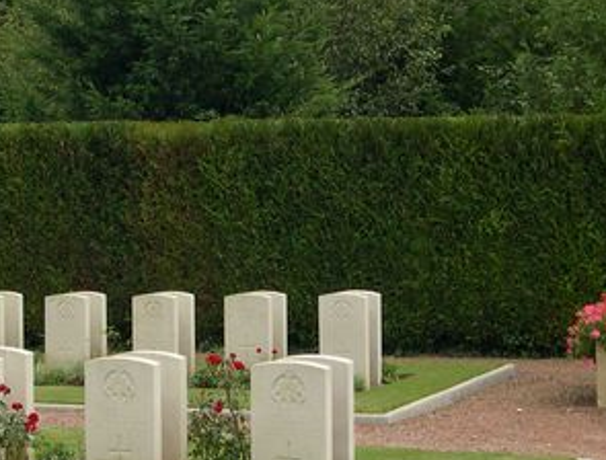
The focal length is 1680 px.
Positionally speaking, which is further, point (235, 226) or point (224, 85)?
point (224, 85)

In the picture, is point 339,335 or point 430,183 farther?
point 430,183

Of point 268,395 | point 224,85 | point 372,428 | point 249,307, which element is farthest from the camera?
point 224,85

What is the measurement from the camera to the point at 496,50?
39.3 m

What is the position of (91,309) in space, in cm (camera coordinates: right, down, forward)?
(-242, 90, 1916)

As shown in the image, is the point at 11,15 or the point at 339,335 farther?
the point at 11,15

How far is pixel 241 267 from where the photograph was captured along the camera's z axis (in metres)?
22.0

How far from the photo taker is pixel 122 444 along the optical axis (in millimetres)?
11430

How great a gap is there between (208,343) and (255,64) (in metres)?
6.26

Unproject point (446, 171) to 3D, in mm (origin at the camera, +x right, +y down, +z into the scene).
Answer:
(1827, -748, 21434)

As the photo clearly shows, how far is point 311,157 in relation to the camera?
2187 centimetres

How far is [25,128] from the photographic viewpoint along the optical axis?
2268 cm

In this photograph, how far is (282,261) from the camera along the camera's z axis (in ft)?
71.8

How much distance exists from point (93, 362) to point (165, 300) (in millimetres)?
7137

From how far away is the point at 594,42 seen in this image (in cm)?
2754

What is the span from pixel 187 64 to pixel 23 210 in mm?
4907

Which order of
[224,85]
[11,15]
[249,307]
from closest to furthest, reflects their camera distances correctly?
[249,307] → [224,85] → [11,15]

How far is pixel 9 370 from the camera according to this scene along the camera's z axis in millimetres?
12620

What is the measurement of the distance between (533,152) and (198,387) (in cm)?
596

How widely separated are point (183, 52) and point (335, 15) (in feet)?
32.4

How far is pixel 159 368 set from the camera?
11.4m

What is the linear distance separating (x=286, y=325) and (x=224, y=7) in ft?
23.9

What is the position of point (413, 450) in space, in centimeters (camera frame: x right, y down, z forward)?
(86, 172, 1331)
